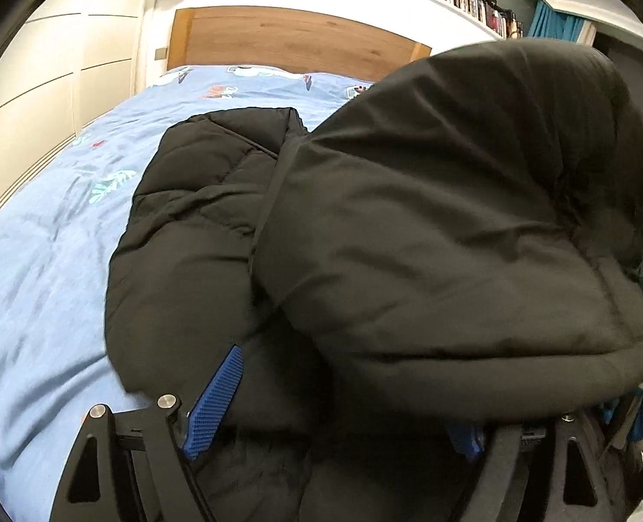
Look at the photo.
1. Which of the spot at (210, 429) and the spot at (293, 76) is at the front, depth-wise? Use a full sentence.
In the depth comparison of the spot at (210, 429) and the spot at (293, 76), the closer one is the spot at (210, 429).
2. Please determine how far apart the spot at (210, 429) and the spot at (328, 456) are. Give it in cm. Use a full sentence.
The spot at (328, 456) lies at a distance from the spot at (210, 429) of about 8.1 centimetres.
3. Work out how far the spot at (302, 64) is from the spot at (269, 163). Give it in cm. Use a full sentence.
The spot at (302, 64) and the spot at (269, 163) sit about 148.3 centimetres from each other.
4. Determine whether the spot at (444, 355) is located at a distance greater than 10 centimetres from the camera. (Y/N)
N
